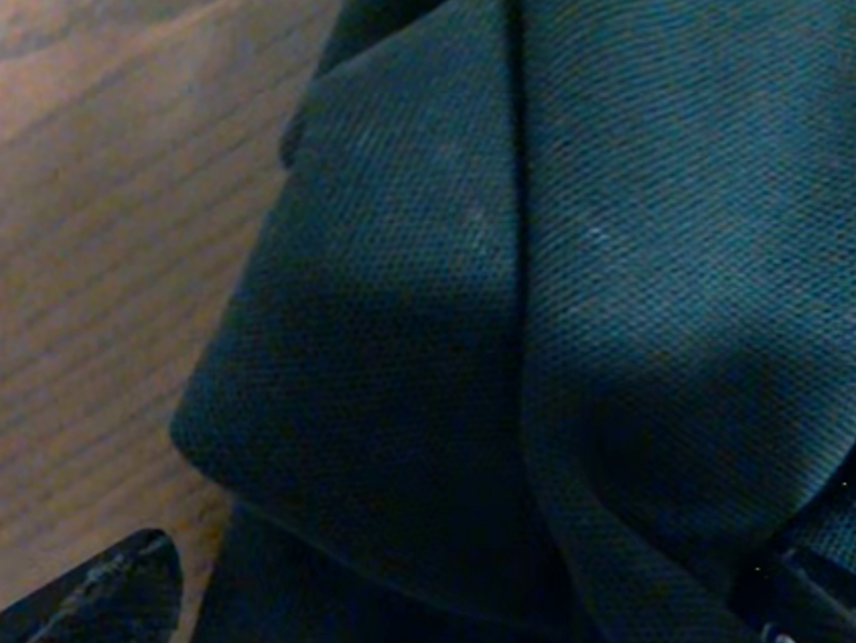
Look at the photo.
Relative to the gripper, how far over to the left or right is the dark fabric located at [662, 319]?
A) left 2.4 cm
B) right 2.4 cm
B) right 2.4 cm
